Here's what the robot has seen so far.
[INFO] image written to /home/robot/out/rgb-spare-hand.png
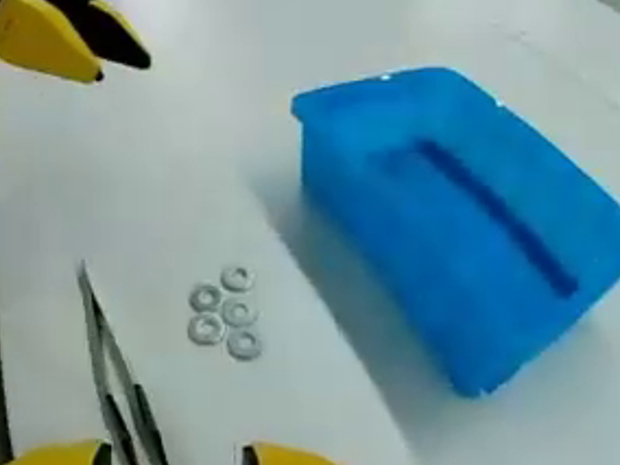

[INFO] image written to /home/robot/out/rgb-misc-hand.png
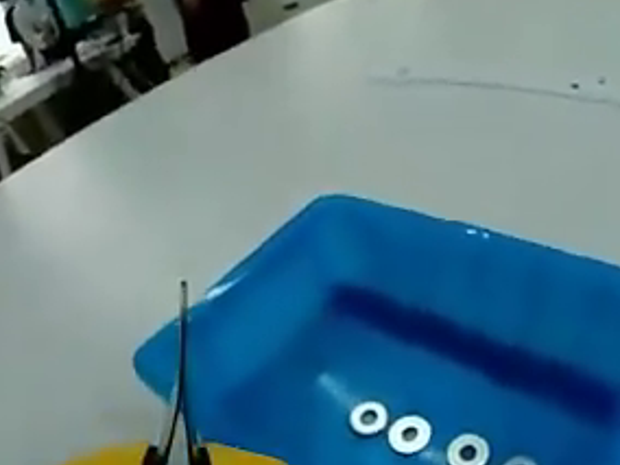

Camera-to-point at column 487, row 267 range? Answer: 17.2 cm
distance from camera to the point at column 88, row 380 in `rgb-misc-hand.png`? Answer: 22.4 cm
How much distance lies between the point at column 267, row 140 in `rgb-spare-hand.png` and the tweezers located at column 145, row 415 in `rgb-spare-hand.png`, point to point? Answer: 19.0 cm
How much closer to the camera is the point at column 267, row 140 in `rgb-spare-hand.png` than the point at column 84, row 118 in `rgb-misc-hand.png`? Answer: 214.2 cm
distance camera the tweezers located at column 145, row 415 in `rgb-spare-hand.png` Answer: 15.8 cm
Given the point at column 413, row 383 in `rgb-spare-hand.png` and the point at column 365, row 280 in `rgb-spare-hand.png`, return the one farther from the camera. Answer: The point at column 365, row 280 in `rgb-spare-hand.png`
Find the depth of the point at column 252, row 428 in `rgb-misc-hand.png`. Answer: 18.1 cm
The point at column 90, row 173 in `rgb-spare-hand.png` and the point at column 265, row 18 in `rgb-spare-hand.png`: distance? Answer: 28.9 cm
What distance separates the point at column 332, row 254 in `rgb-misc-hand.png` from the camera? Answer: 22.6 cm
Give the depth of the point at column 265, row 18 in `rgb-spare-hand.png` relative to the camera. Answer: 45.3 cm
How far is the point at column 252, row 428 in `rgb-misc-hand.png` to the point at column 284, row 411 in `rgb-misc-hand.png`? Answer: 1.6 cm
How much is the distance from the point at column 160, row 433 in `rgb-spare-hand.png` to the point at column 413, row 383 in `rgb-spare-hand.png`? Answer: 10.5 cm
